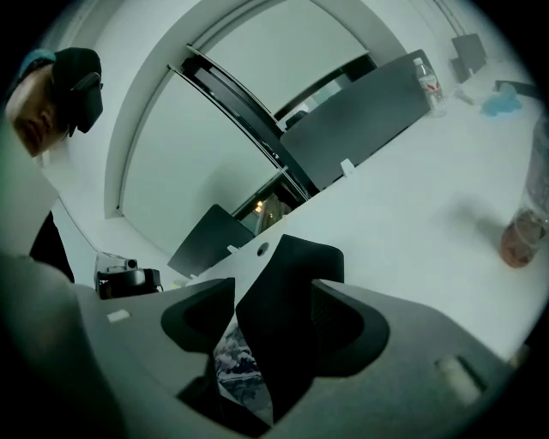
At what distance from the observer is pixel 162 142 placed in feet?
1.71

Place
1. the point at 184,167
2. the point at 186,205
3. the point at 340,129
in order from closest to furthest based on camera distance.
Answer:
the point at 340,129 < the point at 184,167 < the point at 186,205

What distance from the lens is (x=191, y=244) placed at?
2.124ft

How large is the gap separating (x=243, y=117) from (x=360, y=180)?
60.3 centimetres

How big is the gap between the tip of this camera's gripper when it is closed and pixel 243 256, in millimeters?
499

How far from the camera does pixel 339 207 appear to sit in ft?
1.14

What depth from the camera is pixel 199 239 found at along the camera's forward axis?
623 mm

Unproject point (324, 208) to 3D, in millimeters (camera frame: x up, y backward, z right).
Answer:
(26, -395, 165)

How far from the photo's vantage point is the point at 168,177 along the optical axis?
2.060ft

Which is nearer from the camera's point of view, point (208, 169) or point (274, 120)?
point (274, 120)

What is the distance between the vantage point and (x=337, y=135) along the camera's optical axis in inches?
13.55

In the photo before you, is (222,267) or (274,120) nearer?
(274,120)

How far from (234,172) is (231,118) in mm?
258

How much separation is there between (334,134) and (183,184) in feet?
2.55

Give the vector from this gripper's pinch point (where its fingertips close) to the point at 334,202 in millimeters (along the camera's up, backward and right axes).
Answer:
(97, -273, 197)

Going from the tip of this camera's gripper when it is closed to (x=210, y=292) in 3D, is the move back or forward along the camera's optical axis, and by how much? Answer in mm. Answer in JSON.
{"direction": "back", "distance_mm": 44}

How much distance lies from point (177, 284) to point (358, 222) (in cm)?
139.7

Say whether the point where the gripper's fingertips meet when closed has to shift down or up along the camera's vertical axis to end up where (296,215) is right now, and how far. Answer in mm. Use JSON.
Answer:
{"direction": "up", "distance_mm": 58}

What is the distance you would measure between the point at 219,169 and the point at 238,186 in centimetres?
13.4

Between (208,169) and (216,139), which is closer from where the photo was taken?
(216,139)

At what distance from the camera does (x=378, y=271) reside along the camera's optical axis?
0.586 feet

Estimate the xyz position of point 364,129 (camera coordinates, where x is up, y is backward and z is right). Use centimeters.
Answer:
(28.3, -32.1, 29.9)

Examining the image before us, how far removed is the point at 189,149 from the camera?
55.2 cm

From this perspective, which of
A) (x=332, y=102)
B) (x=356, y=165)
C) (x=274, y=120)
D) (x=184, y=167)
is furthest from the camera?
(x=184, y=167)

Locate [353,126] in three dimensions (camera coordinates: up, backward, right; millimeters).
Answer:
(287, -321, 256)

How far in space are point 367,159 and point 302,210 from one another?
30.7cm

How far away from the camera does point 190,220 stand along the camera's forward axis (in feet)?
2.55
